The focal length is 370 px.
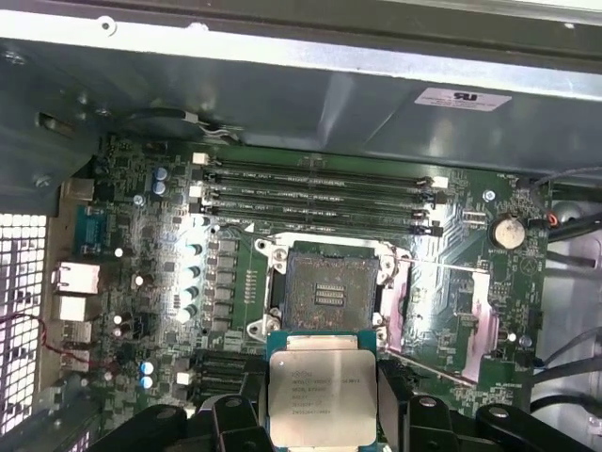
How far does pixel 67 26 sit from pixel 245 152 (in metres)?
0.152

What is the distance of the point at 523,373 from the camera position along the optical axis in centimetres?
25.0

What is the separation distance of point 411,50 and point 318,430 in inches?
5.25

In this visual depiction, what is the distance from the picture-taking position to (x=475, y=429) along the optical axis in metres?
0.102

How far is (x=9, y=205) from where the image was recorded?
0.177 meters

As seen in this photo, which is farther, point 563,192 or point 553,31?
point 563,192

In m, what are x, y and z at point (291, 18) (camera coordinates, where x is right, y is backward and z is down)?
(-0.002, -0.093, -0.053)

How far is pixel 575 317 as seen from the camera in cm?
26.4

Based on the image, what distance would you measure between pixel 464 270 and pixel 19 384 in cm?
27.0

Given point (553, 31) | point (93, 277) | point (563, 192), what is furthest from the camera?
point (563, 192)

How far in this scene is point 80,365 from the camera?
22.8cm

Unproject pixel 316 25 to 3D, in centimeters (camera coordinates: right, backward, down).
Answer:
(0.4, -9.4, -5.2)

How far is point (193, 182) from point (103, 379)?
0.471ft

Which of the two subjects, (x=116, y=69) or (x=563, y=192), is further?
(x=563, y=192)

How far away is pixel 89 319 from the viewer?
0.224m

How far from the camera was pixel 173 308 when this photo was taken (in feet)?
0.801

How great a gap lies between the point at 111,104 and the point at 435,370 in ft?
0.818

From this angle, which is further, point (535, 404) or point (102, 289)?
point (535, 404)

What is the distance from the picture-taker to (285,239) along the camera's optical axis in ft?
0.801

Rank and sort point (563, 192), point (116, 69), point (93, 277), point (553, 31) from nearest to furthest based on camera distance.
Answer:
point (553, 31) < point (116, 69) < point (93, 277) < point (563, 192)

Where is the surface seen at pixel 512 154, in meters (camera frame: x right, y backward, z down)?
(0.120, -0.209, -0.043)

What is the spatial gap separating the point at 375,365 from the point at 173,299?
0.150m

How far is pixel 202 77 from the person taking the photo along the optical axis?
0.144 meters
